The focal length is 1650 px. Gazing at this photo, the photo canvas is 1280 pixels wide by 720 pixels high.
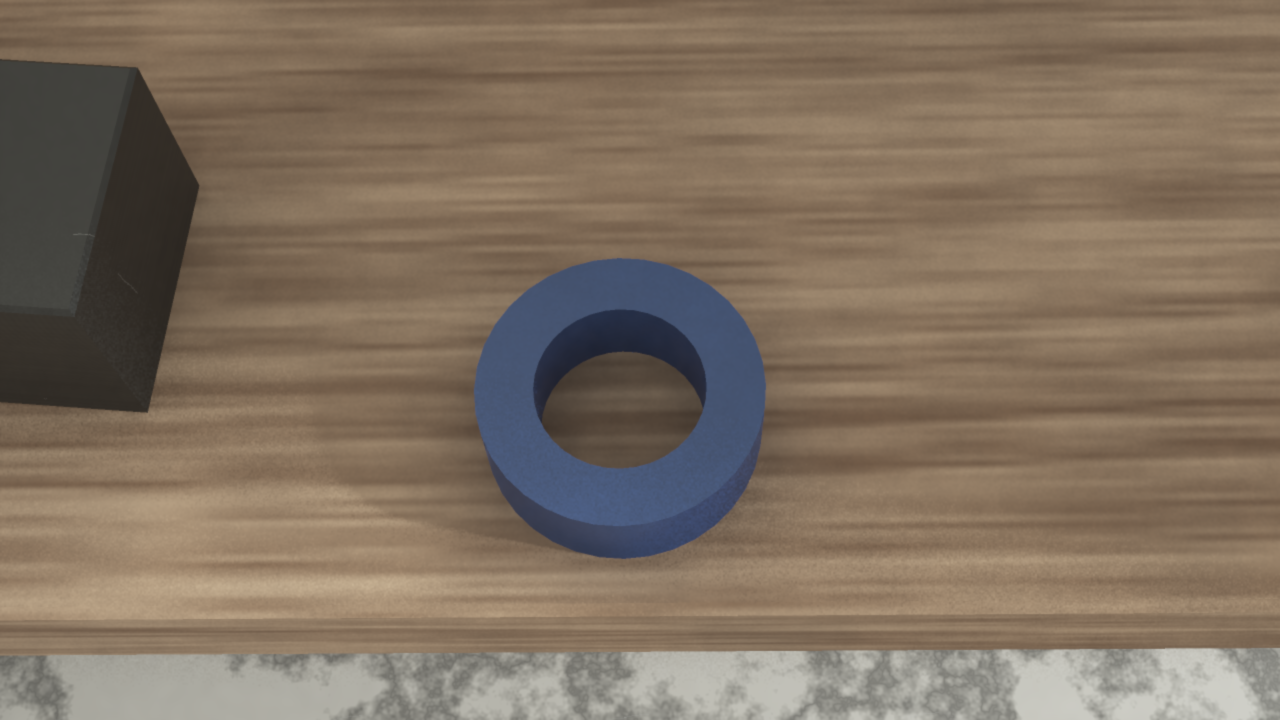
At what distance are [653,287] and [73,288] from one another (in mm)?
104

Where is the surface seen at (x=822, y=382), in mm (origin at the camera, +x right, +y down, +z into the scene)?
(36, 4, 324)

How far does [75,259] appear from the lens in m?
0.288

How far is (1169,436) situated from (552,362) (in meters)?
0.120

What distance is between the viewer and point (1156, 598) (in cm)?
30.4

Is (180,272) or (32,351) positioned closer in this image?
(32,351)

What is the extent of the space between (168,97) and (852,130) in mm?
147

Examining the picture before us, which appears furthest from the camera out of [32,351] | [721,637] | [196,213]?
[196,213]

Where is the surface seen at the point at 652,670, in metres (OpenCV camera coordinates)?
(0.007, 0.182, 0.966)

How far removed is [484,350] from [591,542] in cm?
4.1

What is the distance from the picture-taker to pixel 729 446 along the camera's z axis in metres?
0.298

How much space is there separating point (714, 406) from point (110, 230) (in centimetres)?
11.4

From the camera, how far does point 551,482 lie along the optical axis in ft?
0.971

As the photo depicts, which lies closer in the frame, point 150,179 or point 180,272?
point 150,179

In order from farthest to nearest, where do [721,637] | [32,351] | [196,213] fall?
1. [196,213]
2. [721,637]
3. [32,351]

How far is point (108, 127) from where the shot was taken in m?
0.299

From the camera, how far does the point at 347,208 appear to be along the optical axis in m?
0.343

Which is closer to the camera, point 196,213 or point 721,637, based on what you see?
point 721,637

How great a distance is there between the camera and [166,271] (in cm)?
32.8

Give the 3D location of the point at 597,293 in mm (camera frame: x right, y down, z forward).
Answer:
(-8, -13, 312)

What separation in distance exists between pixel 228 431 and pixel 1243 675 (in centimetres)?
78.5

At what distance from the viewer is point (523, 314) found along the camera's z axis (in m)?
0.310

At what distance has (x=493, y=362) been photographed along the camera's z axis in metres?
0.306
